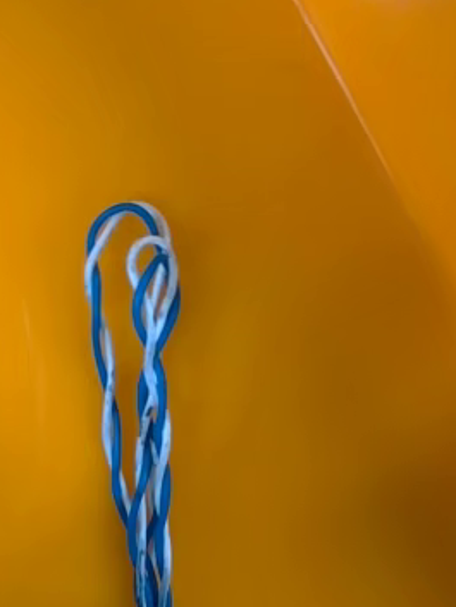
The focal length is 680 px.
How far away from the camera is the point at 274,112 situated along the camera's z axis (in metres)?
0.097

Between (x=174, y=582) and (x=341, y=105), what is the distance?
74mm

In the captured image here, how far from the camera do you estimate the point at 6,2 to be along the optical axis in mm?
90

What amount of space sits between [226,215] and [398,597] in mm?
65

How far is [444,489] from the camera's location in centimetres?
10.6

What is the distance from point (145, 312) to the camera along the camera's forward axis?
0.095 meters

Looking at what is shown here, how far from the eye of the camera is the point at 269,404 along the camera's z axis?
100mm

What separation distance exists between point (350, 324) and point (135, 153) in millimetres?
39

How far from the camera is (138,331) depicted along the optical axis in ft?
0.314

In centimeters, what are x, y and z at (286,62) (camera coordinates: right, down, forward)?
(0.8, -3.3, 9.7)

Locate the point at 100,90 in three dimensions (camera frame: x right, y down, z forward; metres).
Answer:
(-0.017, -0.029, 0.093)

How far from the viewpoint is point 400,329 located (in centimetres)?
10.3

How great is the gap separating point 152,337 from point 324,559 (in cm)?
4.4

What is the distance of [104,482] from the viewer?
9.7 centimetres

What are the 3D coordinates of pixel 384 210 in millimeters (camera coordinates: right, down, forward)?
(22, -13, 101)

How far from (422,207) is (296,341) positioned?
2.6 cm

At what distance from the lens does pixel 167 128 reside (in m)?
0.095
